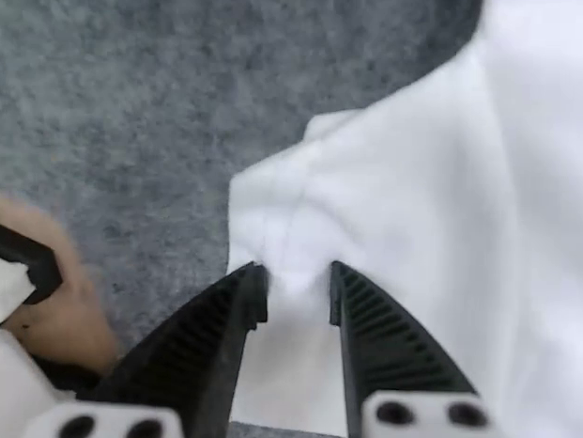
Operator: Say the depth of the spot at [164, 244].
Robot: about 119 millimetres
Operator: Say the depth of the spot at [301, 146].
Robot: about 103 millimetres
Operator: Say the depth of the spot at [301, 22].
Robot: about 90 millimetres
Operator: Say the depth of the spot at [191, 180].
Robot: about 109 millimetres
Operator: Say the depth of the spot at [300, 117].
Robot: about 100 millimetres
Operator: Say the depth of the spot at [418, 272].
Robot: about 119 millimetres
